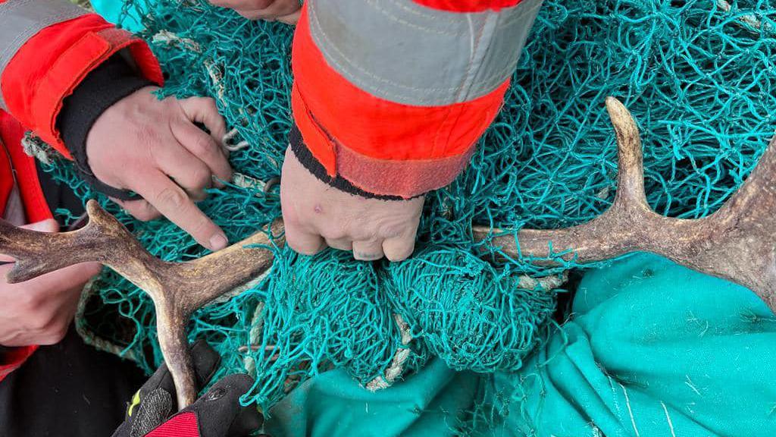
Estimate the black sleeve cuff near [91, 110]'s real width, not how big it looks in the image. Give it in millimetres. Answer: 87 millimetres.
